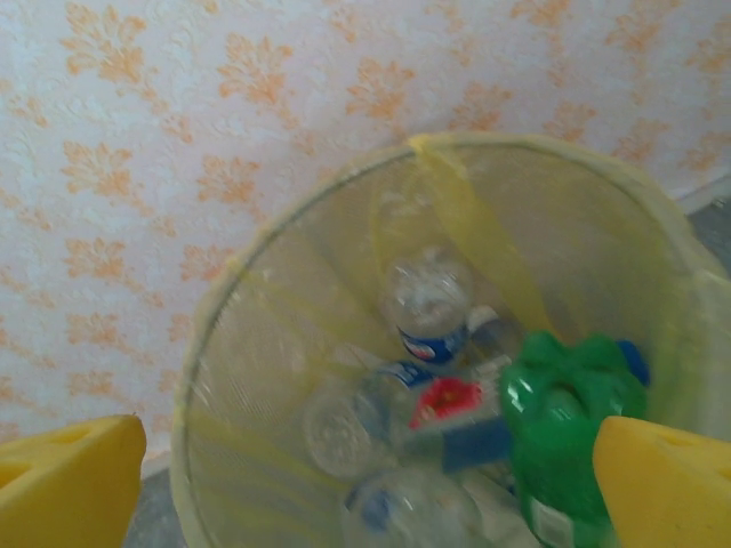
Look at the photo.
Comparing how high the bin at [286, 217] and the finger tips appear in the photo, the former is higher.
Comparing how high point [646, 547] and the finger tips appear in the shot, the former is lower.
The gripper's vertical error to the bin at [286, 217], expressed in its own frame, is 2.8 centimeters down.
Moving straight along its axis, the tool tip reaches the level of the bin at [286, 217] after 21.9 centimeters.
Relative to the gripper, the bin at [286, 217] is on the left.
